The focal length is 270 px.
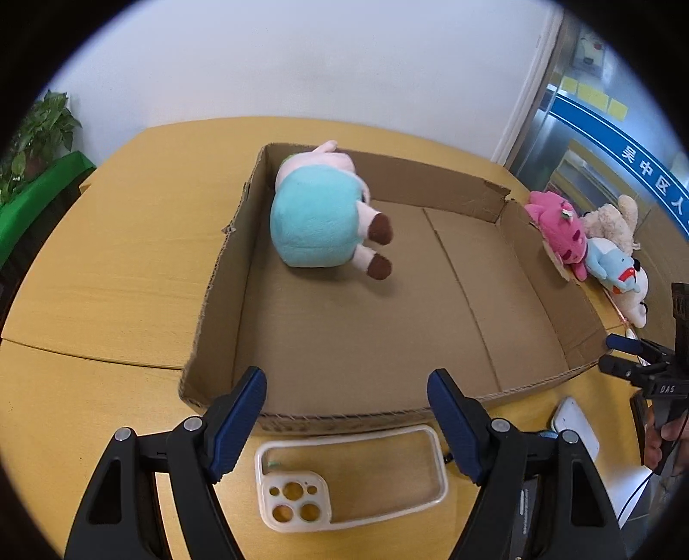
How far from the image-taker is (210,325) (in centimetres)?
15.6

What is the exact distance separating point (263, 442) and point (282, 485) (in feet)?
0.119

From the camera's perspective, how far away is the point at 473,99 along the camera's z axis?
654 mm

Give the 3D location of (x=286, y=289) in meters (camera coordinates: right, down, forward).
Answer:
(-0.059, -0.008, 0.256)

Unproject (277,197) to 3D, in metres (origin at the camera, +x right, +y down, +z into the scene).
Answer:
(-0.062, -0.091, 0.222)

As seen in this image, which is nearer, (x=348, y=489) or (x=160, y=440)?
(x=160, y=440)

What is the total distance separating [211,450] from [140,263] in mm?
286

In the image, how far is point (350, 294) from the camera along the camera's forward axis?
0.268 meters

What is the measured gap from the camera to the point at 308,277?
271mm

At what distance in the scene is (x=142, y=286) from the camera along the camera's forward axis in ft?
0.743

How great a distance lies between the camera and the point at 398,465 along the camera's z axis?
17.8 cm

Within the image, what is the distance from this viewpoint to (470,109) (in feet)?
2.255

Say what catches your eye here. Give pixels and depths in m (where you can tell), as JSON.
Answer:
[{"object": "cardboard tray", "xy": [430, 420]}, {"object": "pig plush", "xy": [321, 211], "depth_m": 0.219}, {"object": "clear phone case", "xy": [351, 478]}]

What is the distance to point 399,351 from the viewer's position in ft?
0.779

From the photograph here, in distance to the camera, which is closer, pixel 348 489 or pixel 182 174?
pixel 348 489

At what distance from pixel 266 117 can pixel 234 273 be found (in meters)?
0.730

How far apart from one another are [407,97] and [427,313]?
2.570ft

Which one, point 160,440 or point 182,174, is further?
point 182,174
